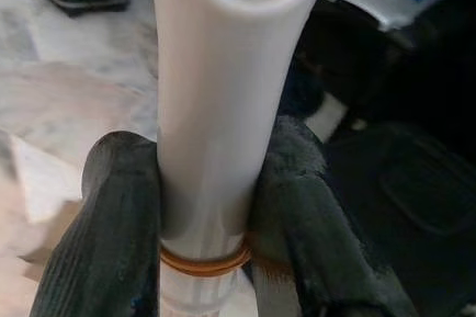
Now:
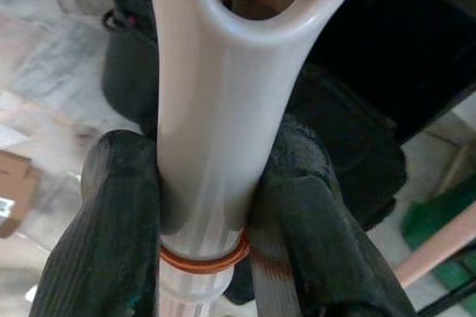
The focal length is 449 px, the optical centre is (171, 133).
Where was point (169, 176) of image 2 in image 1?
on the gripper
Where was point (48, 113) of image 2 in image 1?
hidden
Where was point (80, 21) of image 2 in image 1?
hidden
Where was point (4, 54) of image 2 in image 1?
[102, 116]
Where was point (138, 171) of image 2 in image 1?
on the gripper
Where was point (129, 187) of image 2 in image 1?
on the gripper
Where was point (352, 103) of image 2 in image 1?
[449, 162]
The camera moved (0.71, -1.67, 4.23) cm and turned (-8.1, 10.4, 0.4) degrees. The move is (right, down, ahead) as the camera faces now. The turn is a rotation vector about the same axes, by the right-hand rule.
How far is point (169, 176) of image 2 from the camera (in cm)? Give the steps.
Same point in image 1: it moves with the camera, so can't triangulate
Depth ~ 8.3 cm
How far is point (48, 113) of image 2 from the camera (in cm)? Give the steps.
Same point in image 1: hidden, so can't triangulate
Depth ~ 99.5 cm
